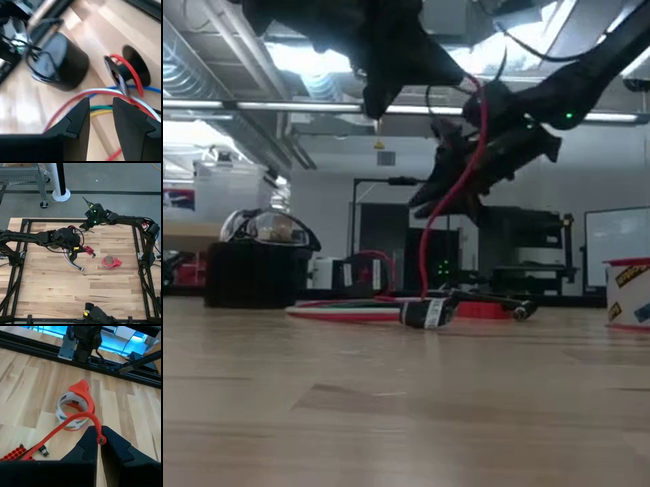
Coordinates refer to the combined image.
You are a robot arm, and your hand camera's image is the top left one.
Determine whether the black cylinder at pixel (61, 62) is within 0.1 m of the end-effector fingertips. No
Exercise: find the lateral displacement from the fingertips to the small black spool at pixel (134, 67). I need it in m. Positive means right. 0.057
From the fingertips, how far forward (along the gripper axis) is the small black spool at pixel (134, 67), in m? 0.106
